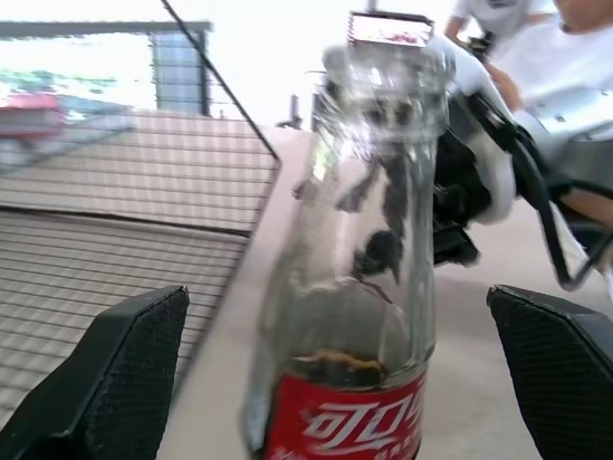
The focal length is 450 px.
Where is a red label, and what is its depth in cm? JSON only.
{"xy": [335, 440], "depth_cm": 10.6}
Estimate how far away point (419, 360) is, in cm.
10.9
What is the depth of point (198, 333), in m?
0.272
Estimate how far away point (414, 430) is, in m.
0.114
